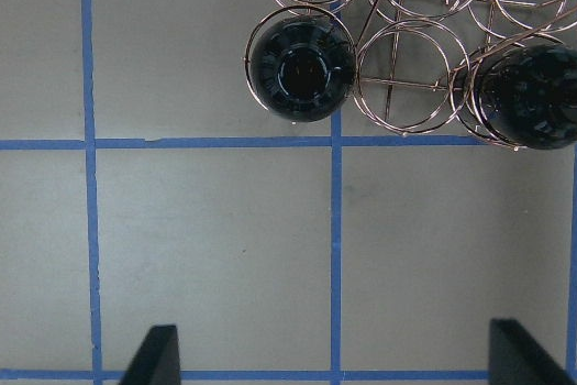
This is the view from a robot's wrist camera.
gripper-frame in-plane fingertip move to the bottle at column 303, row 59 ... 1 cm left; 9 cm up.
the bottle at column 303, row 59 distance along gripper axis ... 9 cm.
